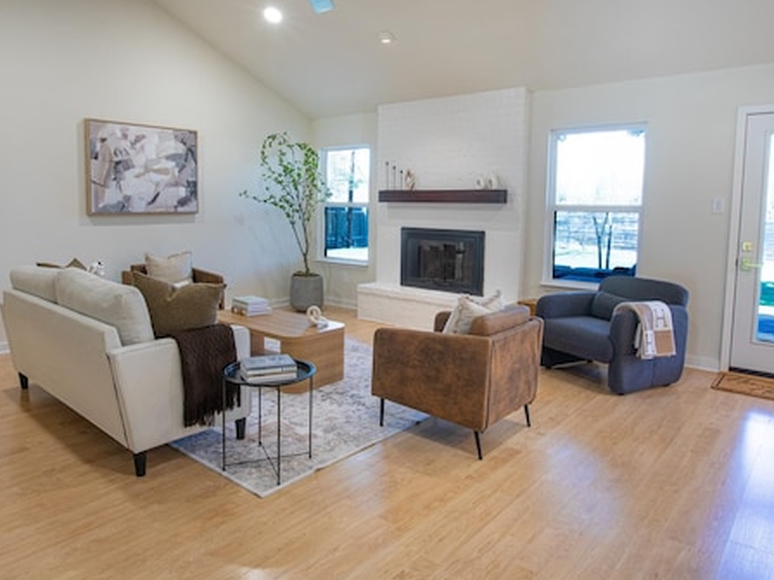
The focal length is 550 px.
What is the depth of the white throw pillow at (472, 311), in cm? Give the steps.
Endpoints: (442, 331), (500, 290)
Real span ≈ 40.6 cm
Apparent span = sqrt((500 - 442)^2 + (331 - 290)^2) = 71 px
Distance = focal length * real span / apparent span = 550 * 40.6 / 71 = 314.5 cm
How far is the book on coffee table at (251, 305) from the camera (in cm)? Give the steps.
Endpoints: (231, 305), (271, 305)
Real span ≈ 33.0 cm
Apparent span = 271 - 231 = 40 px
Distance = focal length * real span / apparent span = 550 * 33.0 / 40 = 453.8 cm
